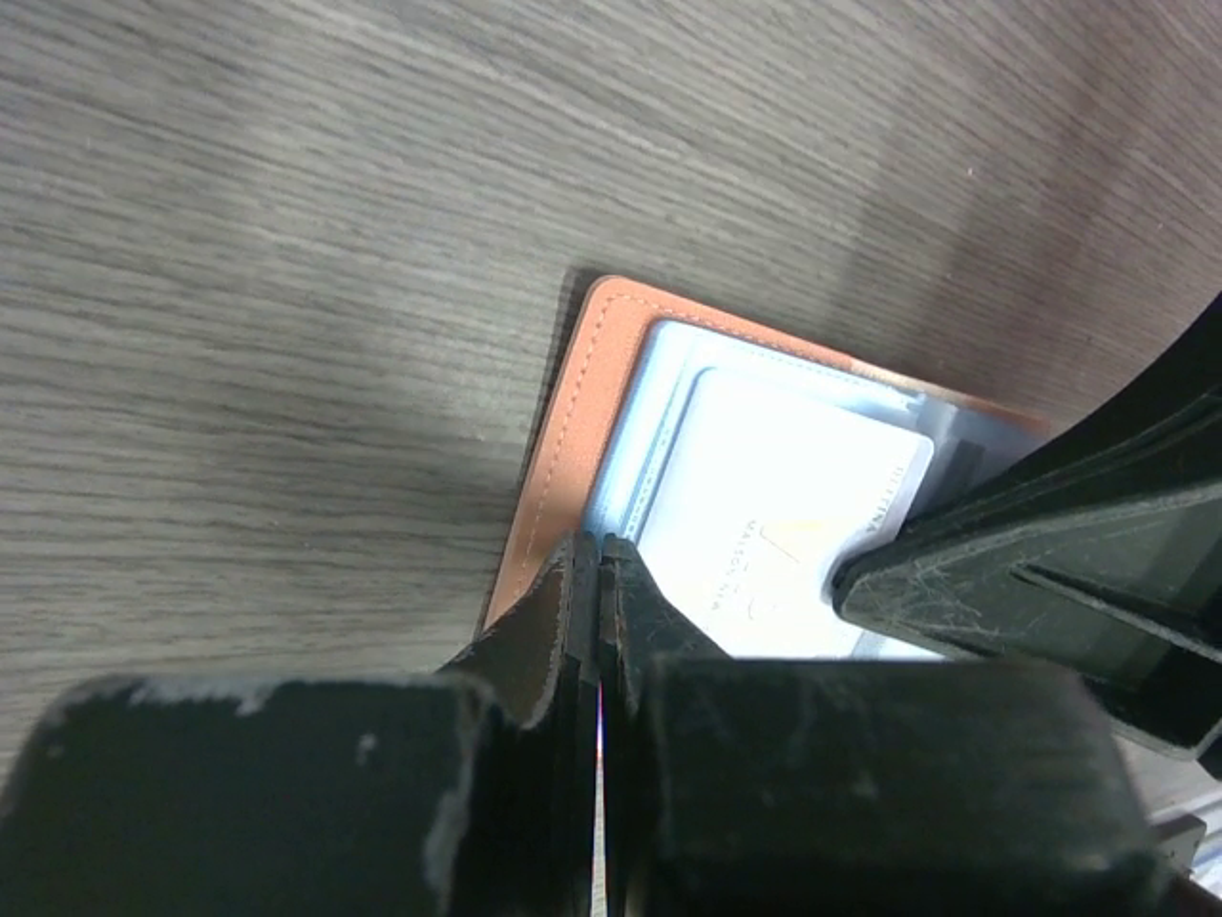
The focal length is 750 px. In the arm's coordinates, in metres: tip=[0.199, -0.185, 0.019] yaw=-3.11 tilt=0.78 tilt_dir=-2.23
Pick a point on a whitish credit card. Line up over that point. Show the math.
Whitish credit card: pixel (783, 482)
Going straight down, the gripper lands at: (575, 540)
Error right in the image ≈ 0.040 m
Error up in the image ≈ 0.011 m
Image right, in the arm's axes = (cos(yaw), sin(yaw)) = (cos(-3.11), sin(-3.11)) = (-1.000, -0.032)
Image up, in the arm's axes = (-sin(yaw), cos(yaw)) = (0.032, -1.000)
Move = error right × image right + error up × image up = 0.040 × (-1.000, -0.032) + 0.011 × (0.032, -1.000) = (-0.040, -0.012) m
New position = tip + move = (0.199, -0.185) + (-0.040, -0.012) = (0.159, -0.197) m
Length of the move = √((-0.040)² + (-0.012)²) = 0.042 m
Lined up before the move (within 0.02 m)? 0.042 ≥ 0.02, so no
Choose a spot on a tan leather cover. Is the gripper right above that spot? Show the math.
Tan leather cover: pixel (621, 306)
Going straight down, the gripper lands at: (575, 540)
Error right in the image ≈ 0.008 m
Error up in the image ≈ 0.048 m
Image right, in the arm's axes = (cos(yaw), sin(yaw)) = (cos(-3.11), sin(-3.11)) = (-1.000, -0.032)
Image up, in the arm's axes = (-sin(yaw), cos(yaw)) = (0.032, -1.000)
Move = error right × image right + error up × image up = 0.008 × (-1.000, -0.032) + 0.048 × (0.032, -1.000) = (-0.006, -0.048) m
New position = tip + move = (0.199, -0.185) + (-0.006, -0.048) = (0.193, -0.233) m
Length of the move = √((-0.006)² + (-0.048)²) = 0.048 m
Lined up (within 0.02 m)? 0.048 ≥ 0.02, so no
